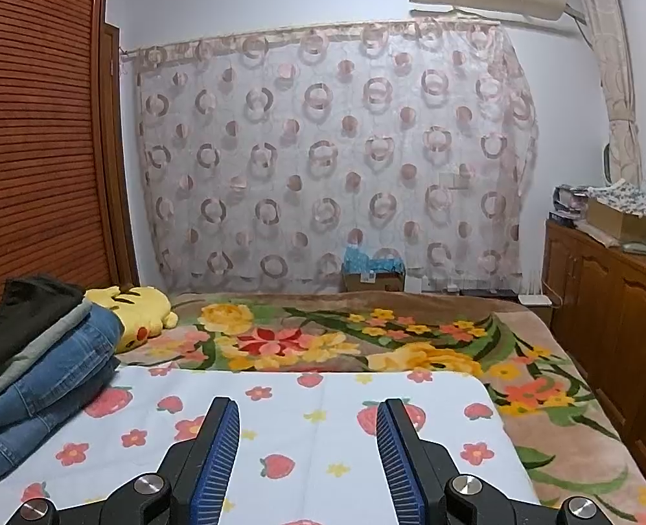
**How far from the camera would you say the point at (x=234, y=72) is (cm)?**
194.9cm

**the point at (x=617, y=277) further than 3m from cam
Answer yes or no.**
no

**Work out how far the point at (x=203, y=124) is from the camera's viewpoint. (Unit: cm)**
202.5cm

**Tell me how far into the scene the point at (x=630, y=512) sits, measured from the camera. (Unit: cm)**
41.8cm

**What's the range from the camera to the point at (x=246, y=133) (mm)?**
2025mm

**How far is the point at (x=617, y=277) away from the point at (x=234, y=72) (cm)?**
200.5cm

